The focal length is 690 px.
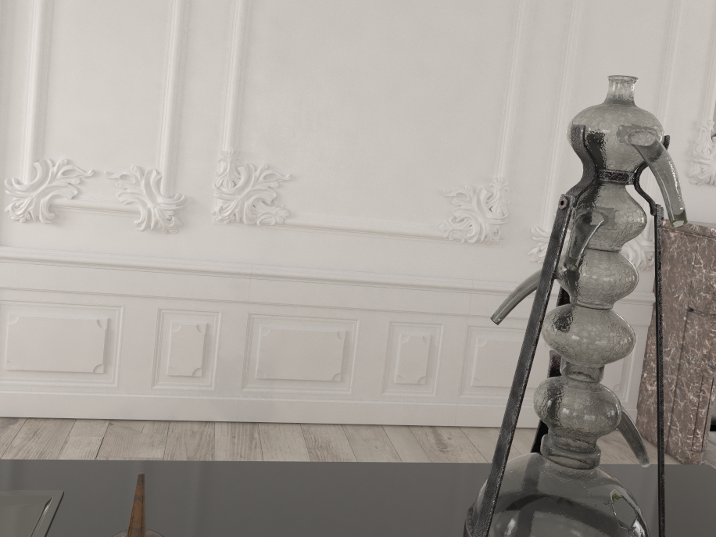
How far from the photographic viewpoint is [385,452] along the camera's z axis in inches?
134

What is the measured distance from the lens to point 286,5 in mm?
3250

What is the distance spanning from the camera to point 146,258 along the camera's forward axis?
333 cm

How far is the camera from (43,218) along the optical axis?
318 centimetres

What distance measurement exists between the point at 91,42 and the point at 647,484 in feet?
9.54

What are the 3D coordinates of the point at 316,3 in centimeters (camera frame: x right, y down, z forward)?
(-20, -129, 328)

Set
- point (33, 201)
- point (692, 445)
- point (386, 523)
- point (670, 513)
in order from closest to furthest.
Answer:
point (386, 523) < point (670, 513) < point (33, 201) < point (692, 445)

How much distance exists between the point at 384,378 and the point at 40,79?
7.26 feet

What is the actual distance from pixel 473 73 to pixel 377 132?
589mm

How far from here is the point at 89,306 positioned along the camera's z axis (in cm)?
333

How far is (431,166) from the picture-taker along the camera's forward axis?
3543 millimetres

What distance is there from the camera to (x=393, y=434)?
12.0ft

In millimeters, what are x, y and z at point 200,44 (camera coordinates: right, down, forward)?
(-746, -1060, 3209)

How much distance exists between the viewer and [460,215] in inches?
142

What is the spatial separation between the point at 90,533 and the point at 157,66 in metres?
2.66

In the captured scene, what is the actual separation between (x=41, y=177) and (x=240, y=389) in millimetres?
1387

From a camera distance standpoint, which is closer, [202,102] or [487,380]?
[202,102]

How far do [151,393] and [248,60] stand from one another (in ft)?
5.55

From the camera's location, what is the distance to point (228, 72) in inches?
128

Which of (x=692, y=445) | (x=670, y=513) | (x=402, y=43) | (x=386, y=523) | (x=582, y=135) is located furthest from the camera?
(x=692, y=445)

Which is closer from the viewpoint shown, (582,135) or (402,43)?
(582,135)

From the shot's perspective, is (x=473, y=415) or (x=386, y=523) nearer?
(x=386, y=523)

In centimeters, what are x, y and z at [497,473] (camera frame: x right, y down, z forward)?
(16, 23, 79)
